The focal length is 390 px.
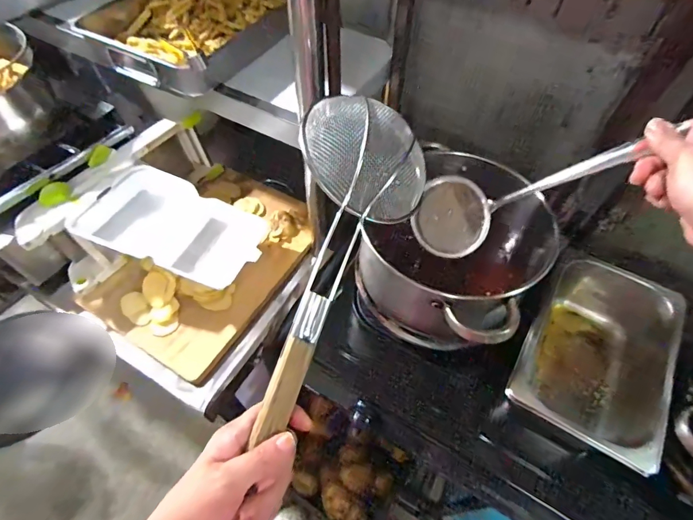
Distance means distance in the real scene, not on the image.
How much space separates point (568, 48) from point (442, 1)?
20.1 centimetres

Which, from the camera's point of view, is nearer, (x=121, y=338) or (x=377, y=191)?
(x=377, y=191)

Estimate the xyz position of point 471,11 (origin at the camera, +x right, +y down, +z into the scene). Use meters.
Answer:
(0.187, -0.372, 0.588)

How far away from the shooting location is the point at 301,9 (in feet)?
1.327

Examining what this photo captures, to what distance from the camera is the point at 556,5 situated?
1.816 feet

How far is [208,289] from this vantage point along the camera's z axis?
2.270 ft

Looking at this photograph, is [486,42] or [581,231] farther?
[581,231]

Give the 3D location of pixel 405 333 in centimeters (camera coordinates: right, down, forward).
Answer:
(8.7, 10.8, 57.2)

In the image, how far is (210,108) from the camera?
752 millimetres

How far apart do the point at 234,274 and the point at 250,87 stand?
0.292 m

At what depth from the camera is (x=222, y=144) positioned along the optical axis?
80.7 cm

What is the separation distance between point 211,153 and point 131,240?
26.3 cm

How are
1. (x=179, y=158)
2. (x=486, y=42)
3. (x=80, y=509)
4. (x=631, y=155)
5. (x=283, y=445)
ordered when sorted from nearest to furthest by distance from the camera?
(x=283, y=445)
(x=631, y=155)
(x=486, y=42)
(x=179, y=158)
(x=80, y=509)

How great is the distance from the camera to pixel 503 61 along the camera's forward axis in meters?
0.627

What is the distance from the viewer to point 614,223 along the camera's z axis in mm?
722

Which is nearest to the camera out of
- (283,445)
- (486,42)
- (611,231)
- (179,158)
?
(283,445)

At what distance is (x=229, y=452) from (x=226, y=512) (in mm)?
40

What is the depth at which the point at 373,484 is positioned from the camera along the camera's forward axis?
863 mm

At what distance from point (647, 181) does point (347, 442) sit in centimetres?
78.7

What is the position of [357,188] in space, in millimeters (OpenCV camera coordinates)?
(11, -68, 371)

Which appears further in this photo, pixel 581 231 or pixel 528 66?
pixel 581 231

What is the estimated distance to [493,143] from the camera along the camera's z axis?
28.07 inches

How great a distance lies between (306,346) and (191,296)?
1.360ft
